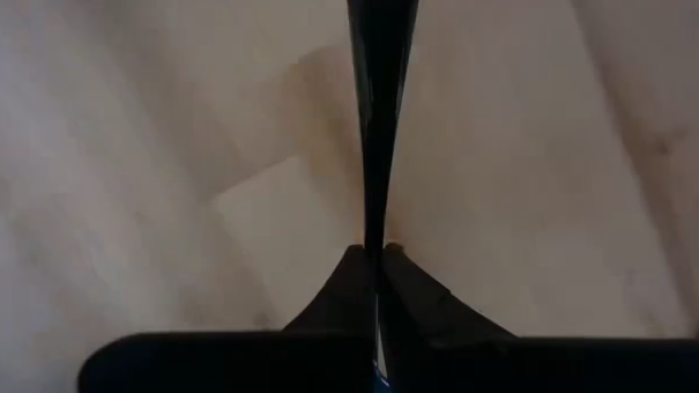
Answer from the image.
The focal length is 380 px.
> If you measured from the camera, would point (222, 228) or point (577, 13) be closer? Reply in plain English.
Of point (222, 228) and point (577, 13), the camera is closer to point (577, 13).
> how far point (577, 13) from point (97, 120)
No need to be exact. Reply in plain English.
As the crow flies, point (577, 13) to point (97, 120) is 17 centimetres.
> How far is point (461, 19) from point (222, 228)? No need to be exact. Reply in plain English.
Straight-line distance, point (461, 19) to point (222, 228): 11 centimetres.
